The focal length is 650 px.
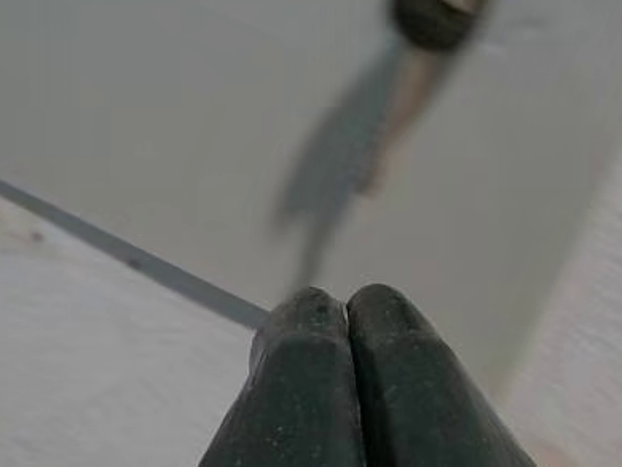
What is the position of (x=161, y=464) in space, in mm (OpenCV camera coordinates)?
(-64, 100, 272)

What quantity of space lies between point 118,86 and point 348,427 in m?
0.21

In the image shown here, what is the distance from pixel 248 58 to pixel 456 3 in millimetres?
77

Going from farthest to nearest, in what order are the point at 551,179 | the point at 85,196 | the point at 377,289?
1. the point at 85,196
2. the point at 551,179
3. the point at 377,289

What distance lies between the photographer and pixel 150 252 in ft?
0.83

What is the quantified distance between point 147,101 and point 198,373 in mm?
107

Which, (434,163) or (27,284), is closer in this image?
(434,163)

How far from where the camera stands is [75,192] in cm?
26.4

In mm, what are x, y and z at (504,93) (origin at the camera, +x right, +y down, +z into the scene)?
(57, -41, 196)

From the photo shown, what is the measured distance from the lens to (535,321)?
0.21 meters

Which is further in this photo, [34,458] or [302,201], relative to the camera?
[34,458]

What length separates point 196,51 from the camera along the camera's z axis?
23.1 centimetres

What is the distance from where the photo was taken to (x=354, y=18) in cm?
20.8

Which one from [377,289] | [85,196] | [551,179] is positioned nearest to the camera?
[377,289]

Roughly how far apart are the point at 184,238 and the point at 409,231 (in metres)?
0.09

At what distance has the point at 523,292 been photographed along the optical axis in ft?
0.67

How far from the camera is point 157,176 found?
0.25m

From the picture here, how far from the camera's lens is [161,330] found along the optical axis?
26.0cm

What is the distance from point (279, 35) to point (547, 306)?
12.3 centimetres

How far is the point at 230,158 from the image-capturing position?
233 mm

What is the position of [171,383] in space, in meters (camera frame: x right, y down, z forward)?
(-0.058, 0.062, 0.262)

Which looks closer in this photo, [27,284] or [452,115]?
[452,115]

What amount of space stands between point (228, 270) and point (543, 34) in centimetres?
13.0
